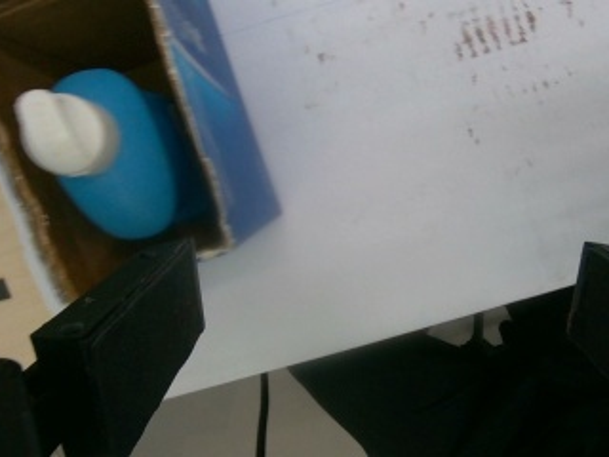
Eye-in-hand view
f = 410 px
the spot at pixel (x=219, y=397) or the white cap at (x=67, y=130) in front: white cap at (x=67, y=130)
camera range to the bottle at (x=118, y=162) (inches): 7.6
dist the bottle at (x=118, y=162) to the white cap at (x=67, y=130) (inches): 1.0
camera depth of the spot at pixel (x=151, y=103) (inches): 8.4
